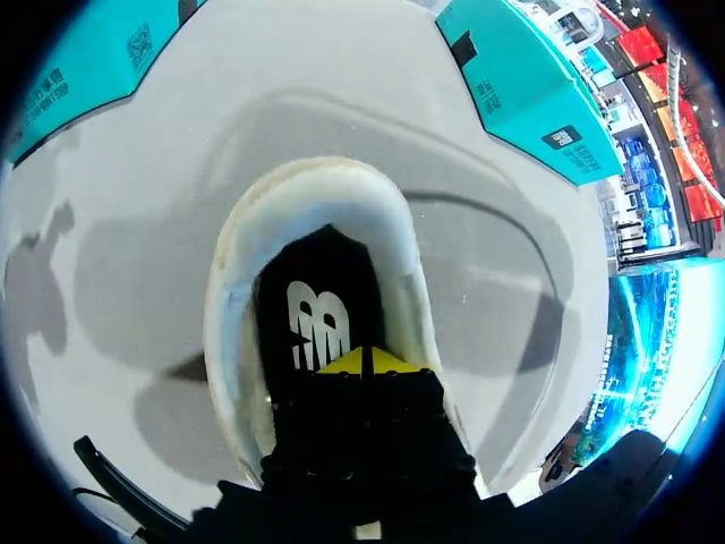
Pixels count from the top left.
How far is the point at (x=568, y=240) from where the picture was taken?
I'd say 30.4 centimetres.
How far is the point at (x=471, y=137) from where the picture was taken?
I'd say 23.0 centimetres.
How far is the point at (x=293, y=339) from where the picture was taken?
I'd say 10.3 centimetres.
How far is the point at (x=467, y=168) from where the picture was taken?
I'd say 21.9 centimetres.
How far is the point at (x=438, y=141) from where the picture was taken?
I'd say 20.9 centimetres.
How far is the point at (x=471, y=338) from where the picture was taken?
I'd say 19.7 centimetres.
